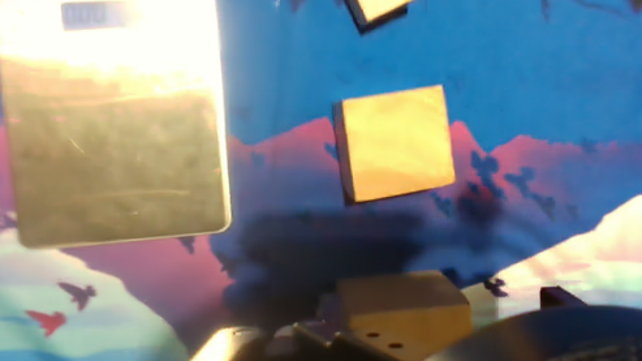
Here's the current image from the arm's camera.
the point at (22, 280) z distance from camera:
31.4 cm
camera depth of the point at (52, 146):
29.5 cm
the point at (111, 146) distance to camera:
29.8 cm
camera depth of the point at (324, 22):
31.5 cm
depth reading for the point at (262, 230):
32.4 cm
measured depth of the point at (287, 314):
33.1 cm
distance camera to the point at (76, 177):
29.8 cm
